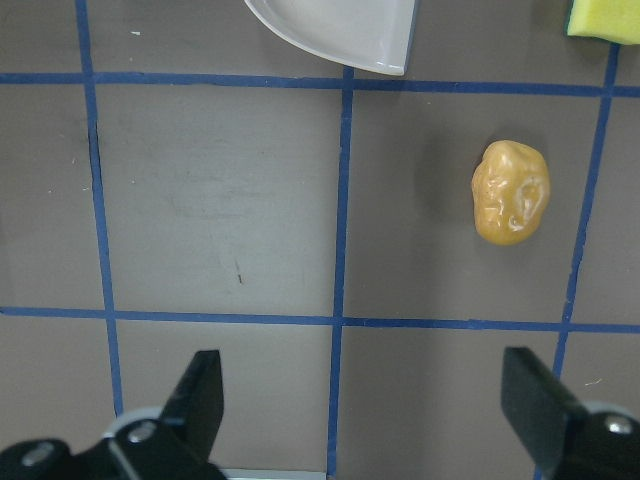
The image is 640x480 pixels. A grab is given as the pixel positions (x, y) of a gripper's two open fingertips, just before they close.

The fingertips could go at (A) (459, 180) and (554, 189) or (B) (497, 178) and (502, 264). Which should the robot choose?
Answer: A

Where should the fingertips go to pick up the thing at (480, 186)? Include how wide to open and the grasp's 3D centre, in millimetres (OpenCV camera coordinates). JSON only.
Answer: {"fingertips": [[457, 195], [554, 195]], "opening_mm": 90, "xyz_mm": [164, -40, 430]}

